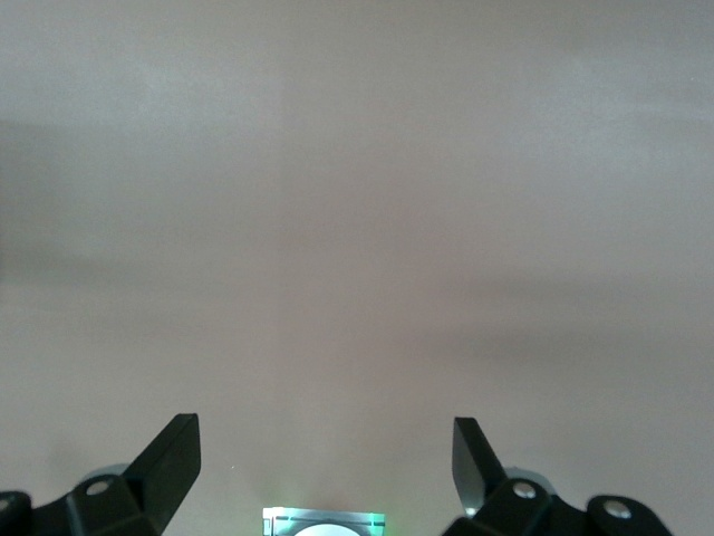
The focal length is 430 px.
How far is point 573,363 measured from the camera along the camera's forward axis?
0.626 m

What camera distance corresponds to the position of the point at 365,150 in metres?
0.561

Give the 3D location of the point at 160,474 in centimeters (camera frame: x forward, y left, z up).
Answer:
(12.0, 5.6, -5.7)

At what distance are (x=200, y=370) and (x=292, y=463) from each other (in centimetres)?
20.6

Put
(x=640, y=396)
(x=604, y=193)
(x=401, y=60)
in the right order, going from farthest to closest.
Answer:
(x=640, y=396) → (x=604, y=193) → (x=401, y=60)

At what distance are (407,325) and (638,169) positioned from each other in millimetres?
370

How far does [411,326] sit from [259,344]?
8.65 inches

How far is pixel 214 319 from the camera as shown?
616 mm

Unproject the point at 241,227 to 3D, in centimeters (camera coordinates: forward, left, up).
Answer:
(58.5, 16.0, 5.8)

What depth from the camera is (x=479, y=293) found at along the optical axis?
604 mm

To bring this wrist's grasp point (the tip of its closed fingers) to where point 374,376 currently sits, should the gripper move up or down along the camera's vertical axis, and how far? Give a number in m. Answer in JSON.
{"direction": "down", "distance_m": 0.097}

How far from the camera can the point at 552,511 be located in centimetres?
10.0

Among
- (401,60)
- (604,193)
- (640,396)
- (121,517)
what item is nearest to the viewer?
(121,517)

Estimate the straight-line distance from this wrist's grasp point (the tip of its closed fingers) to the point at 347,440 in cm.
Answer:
53.5

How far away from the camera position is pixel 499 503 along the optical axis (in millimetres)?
101

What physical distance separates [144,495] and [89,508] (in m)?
0.017

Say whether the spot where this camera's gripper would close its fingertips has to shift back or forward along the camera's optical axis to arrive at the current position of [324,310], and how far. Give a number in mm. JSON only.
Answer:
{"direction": "forward", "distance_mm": 447}

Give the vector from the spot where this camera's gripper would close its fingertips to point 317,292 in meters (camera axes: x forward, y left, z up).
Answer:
(0.441, 0.049, 0.029)

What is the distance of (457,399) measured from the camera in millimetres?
642

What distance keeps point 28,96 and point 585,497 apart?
98.5 centimetres

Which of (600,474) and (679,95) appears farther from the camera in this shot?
(600,474)

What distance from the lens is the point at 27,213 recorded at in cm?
58.3

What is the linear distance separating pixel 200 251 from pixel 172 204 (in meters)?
0.072

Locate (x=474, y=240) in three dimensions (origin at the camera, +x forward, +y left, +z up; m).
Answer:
(0.587, -0.156, 0.040)

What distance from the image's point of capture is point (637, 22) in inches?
20.59

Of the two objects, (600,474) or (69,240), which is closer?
(69,240)

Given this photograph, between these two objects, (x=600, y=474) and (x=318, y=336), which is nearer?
(x=318, y=336)
